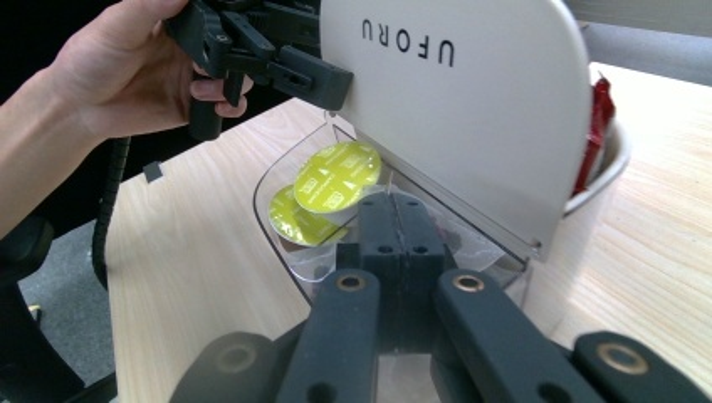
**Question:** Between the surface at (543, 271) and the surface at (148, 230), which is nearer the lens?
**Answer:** surface at (543, 271)

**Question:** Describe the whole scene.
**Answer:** A hand-held black gripper holds up a white panel marked UFORU, shown upside down, over a clear container on a light wood-grain table. Inside the container are round yellow-green items and some clear plastic, and something with red wrapping sits in a white container behind the panel. Another dark gripper reaches in from the bottom of the view, and part of a black chair and grey floor show at the left.

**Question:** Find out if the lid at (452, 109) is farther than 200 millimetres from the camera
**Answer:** no

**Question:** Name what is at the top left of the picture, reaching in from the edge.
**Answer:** A person's hand and forearm.

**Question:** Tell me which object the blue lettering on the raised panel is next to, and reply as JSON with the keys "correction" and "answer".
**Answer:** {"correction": "The lettering on the raised panel is dark, not blue.", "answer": "The lettering is near the black gripper holding the panel."}

